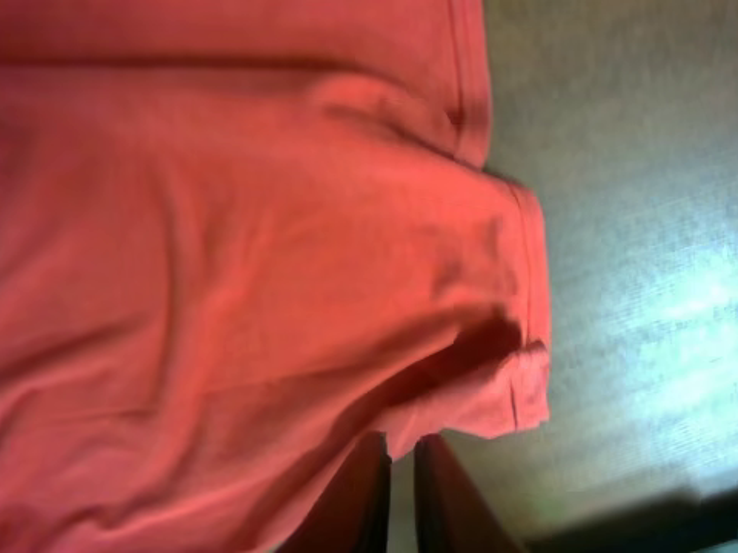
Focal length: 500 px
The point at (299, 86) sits 23.2 cm from the camera.
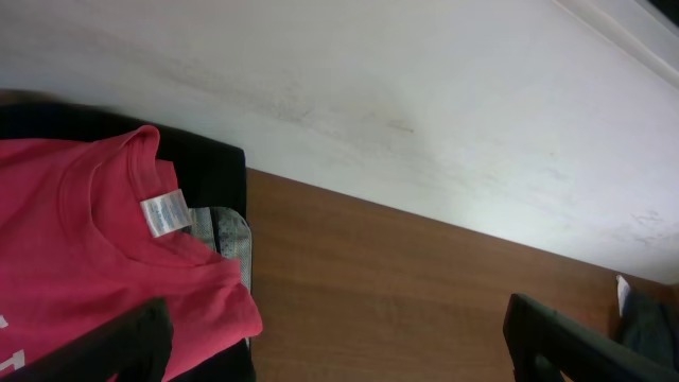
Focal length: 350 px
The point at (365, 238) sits 53.7 cm from the camera.
